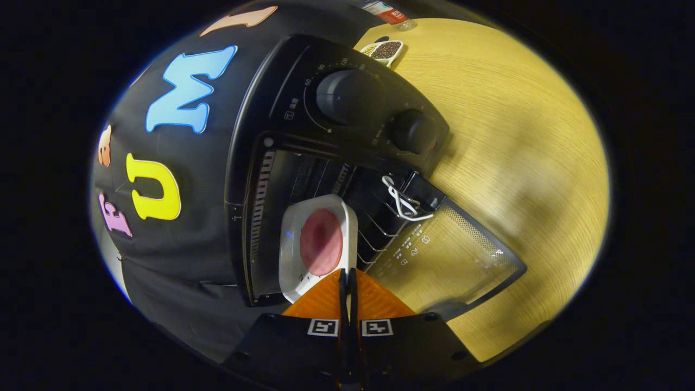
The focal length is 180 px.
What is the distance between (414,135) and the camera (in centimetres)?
10.6

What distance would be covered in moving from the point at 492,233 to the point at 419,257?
87 mm

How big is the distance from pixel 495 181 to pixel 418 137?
0.314 feet

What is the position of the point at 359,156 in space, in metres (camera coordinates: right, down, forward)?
(0.004, -0.032, 0.115)

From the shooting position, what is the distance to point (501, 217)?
114mm

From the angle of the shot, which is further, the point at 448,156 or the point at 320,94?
the point at 448,156

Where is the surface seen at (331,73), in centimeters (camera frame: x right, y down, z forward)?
(-1.1, -7.8, 7.0)

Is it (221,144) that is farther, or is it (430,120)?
(221,144)

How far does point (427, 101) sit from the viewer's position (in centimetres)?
11.3

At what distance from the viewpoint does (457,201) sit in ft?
0.504

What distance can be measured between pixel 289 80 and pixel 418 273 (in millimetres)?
225

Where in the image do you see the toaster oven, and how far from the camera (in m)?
[261, 162], 0.089 m

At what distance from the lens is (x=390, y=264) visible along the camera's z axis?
20.4 cm

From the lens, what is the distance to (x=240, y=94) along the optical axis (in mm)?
333

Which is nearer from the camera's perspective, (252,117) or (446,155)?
(252,117)

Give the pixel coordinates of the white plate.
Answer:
(296, 260)

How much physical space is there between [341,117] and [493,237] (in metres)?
0.160

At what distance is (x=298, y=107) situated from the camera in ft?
0.251

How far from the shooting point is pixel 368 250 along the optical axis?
0.597 feet
